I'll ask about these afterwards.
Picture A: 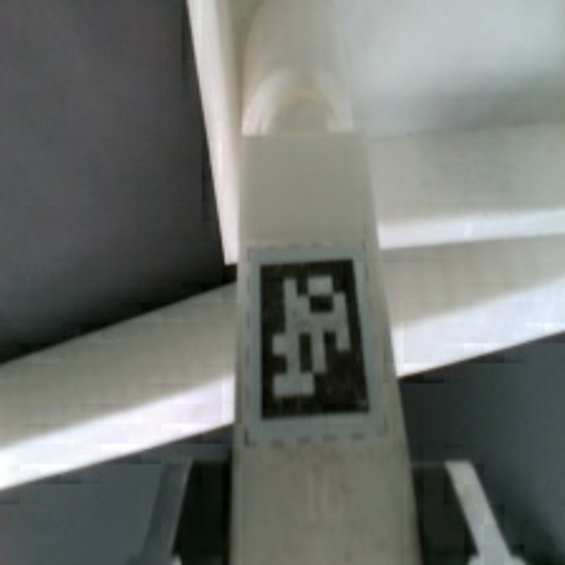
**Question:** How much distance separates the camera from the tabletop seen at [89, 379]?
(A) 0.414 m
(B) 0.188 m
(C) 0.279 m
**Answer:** B

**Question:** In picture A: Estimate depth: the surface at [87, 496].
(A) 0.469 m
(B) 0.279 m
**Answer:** B

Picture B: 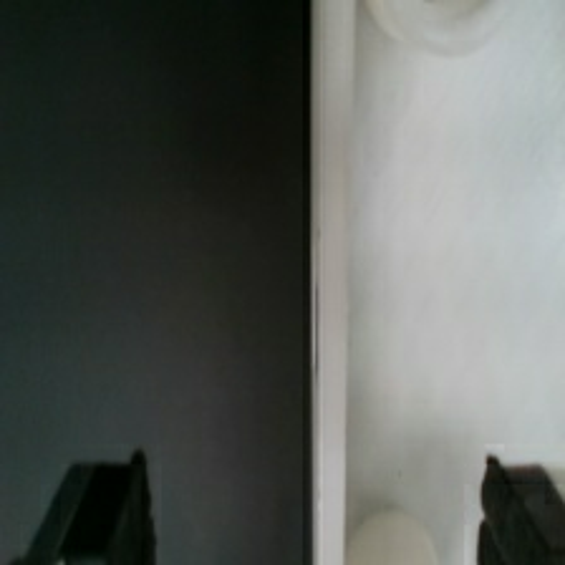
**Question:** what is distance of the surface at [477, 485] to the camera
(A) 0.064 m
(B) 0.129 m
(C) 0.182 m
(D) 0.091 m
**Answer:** B

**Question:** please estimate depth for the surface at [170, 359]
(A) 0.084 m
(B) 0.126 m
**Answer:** B

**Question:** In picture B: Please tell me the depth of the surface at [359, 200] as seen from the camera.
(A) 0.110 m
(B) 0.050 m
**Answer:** A

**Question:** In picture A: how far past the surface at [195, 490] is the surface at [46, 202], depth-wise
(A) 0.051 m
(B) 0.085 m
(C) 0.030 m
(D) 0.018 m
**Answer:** B

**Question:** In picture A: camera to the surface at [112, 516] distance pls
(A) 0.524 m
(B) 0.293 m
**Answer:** B

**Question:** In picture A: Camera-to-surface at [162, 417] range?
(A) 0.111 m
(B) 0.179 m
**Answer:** B

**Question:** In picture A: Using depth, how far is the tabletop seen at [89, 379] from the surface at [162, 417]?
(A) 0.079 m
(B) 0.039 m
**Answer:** B

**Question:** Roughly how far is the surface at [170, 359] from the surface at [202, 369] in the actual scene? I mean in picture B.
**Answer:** 0.010 m

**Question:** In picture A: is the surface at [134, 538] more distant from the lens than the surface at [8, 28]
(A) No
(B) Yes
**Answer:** B

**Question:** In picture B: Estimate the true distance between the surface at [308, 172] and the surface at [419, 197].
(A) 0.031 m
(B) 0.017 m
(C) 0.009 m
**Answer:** A

